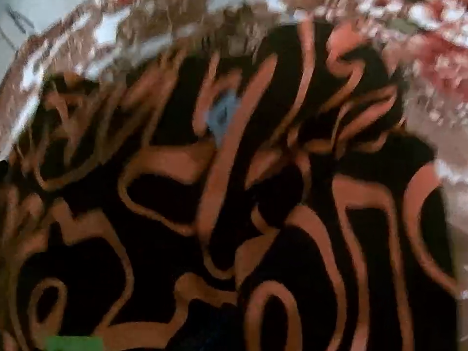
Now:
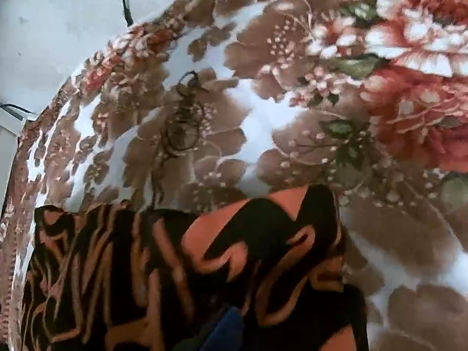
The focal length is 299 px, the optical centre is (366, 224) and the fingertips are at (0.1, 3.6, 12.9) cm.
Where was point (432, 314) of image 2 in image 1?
out of view
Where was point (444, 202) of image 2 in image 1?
out of view
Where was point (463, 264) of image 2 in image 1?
out of view
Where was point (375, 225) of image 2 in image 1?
[421, 131]
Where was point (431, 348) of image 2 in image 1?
out of view
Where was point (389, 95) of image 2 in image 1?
[430, 50]
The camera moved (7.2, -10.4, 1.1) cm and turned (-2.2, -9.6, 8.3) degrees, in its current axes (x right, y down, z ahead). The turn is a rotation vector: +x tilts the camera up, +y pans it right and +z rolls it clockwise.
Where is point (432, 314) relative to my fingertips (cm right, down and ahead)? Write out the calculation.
Same point in image 1: out of view, so can't triangulate
Estimated depth ≈ 20.6 cm
Right of the camera ≈ 4.8 cm
Down from the camera ≈ 6.5 cm
From the fingertips = (right, down, depth) - fingertips = (4.8, 6.5, 20.6) - (0.1, 3.6, 12.9) = (4.7, 2.9, 7.7) cm
Between the fingers? no
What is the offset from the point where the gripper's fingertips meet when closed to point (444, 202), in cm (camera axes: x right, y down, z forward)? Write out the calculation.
Same point in image 1: out of view, so can't triangulate
Estimated depth ≈ 23.1 cm
Right of the camera ≈ 6.2 cm
Down from the camera ≈ -1.8 cm
From the fingertips = (right, down, depth) - fingertips = (6.2, -1.8, 23.1) - (0.1, 3.6, 12.9) = (6.1, -5.4, 10.2) cm
Between the fingers? no
